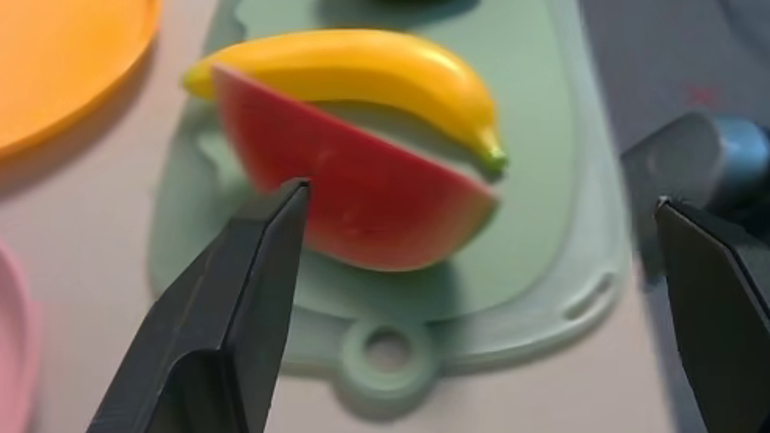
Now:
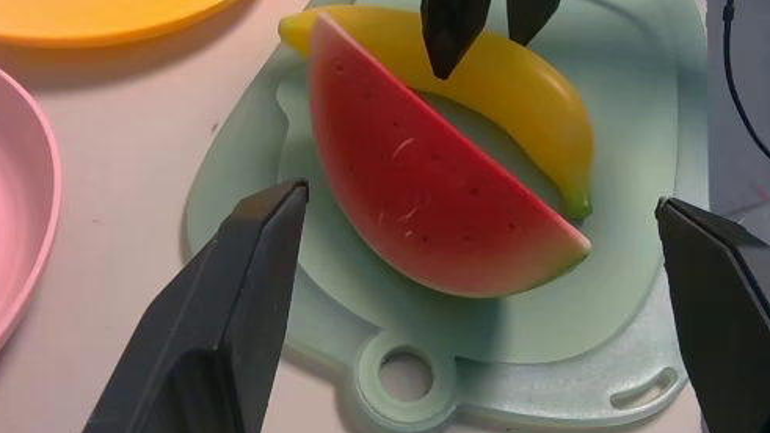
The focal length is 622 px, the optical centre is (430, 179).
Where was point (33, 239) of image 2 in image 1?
[19, 342]
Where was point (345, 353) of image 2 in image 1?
[330, 350]
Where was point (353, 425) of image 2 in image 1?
[350, 406]
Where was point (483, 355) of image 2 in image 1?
[448, 313]
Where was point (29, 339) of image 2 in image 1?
[45, 430]
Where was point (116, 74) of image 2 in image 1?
[44, 171]
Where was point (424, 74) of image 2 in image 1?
[327, 86]
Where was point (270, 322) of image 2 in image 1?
on the gripper
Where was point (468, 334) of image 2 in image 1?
[430, 300]
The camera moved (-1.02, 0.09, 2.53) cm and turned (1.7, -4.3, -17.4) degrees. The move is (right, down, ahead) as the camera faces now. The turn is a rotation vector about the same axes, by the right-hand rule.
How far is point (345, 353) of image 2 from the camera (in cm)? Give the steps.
Match in image 1: (330, 350)
Lens distortion: small
Corrected for the turn = (330, 350) rotated by (-1.7, 4.3, 17.4) degrees = (327, 337)
Shift in x = 327 - 345 = -18 px
Pixels from centre = 327 - 430 = -103 px
Depth = (focal length * move right - pixels from centre * move ahead) / shift = (622 * (-1.02) - (-103) * 2.53) / (-18) = (-634.44 - (-260.59)) / (-18) = -373.85 / (-18) = 20.8 cm
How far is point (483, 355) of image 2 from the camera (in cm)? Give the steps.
Match in image 1: (448, 313)
Lens distortion: small
Corrected for the turn = (448, 313) rotated by (-1.7, 4.3, 17.4) degrees = (450, 339)
Shift in x = 450 - 483 = -33 px
Pixels from centre = 450 - 430 = 20 px
Depth = (focal length * move right - pixels from centre * move ahead) / shift = (622 * (-1.02) - 20 * 2.53) / (-33) = (-634.44 - 50.6) / (-33) = -685.04 / (-33) = 20.8 cm
